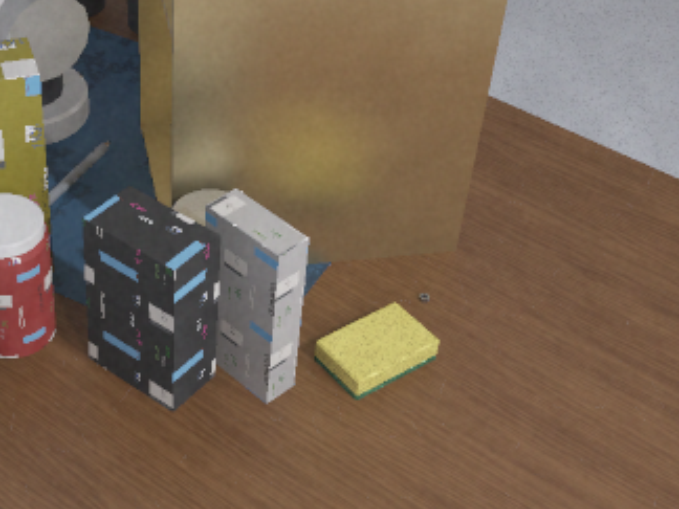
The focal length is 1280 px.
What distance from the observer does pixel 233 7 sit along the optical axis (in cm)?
108.7

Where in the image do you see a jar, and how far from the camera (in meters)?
[7, 273], 1.092 meters

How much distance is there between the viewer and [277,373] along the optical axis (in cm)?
114.3

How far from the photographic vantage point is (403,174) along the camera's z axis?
1258 millimetres

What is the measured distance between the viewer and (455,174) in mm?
1274

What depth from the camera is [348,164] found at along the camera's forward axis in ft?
4.043

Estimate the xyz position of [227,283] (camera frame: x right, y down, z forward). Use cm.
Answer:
(-9.7, 2.6, 111.3)

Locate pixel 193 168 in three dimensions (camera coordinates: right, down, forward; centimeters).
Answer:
(-13.5, -8.0, 119.0)

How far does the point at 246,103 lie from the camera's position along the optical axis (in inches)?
45.52

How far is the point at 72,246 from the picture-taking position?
1.294 meters

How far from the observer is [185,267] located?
40.87 inches

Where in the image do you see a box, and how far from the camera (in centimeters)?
[151,296], 106.3 centimeters
